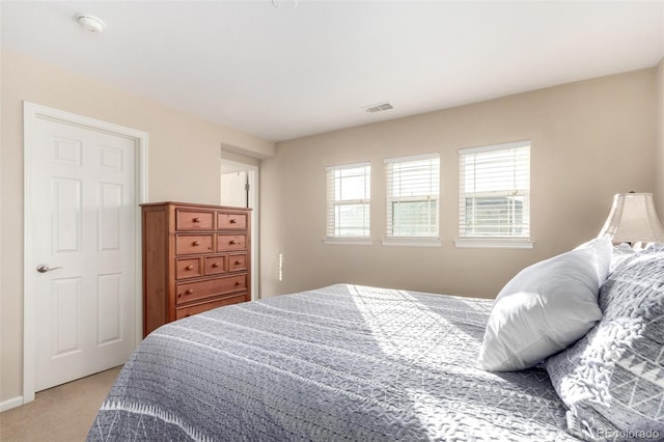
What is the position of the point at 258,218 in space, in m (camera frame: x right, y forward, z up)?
(-1.14, 5.20, 0.04)

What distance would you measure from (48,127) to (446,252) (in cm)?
389

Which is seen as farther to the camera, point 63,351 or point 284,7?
point 63,351

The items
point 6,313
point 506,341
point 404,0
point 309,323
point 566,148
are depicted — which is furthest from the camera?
point 566,148

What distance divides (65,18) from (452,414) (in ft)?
9.76

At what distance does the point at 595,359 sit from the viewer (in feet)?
2.50

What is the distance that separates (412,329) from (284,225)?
3.66m

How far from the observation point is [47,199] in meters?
2.75

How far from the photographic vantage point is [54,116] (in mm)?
2756

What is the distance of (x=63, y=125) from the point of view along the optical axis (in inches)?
113

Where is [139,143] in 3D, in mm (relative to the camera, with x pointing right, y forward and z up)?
(-1946, 3391, 782)

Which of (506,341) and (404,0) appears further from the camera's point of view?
(404,0)

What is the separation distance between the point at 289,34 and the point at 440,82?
4.88 feet

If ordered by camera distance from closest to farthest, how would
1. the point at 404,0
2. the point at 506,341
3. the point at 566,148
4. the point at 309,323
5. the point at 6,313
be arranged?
the point at 506,341
the point at 309,323
the point at 404,0
the point at 6,313
the point at 566,148

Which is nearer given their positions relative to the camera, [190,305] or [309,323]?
[309,323]

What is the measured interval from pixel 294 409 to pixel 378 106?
3.29 meters

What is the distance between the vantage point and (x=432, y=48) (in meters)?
2.49

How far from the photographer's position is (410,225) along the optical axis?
13.2ft

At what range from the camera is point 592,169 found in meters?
3.01

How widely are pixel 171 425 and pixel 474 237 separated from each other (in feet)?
10.5

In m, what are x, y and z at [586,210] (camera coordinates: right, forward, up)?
(2.31, 3.04, 0.10)

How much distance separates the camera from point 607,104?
2951 millimetres

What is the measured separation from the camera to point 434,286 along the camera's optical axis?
3758 mm
